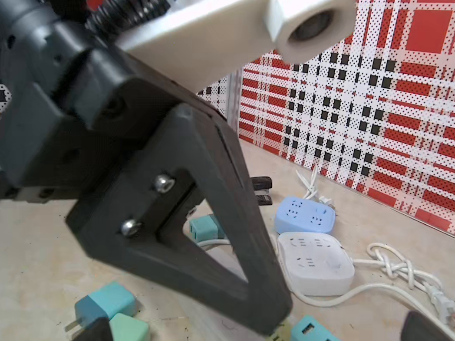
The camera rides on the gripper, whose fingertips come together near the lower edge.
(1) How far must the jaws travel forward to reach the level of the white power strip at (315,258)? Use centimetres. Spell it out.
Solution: Twenty-four centimetres.
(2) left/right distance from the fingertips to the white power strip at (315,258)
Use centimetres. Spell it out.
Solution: Nine centimetres right.
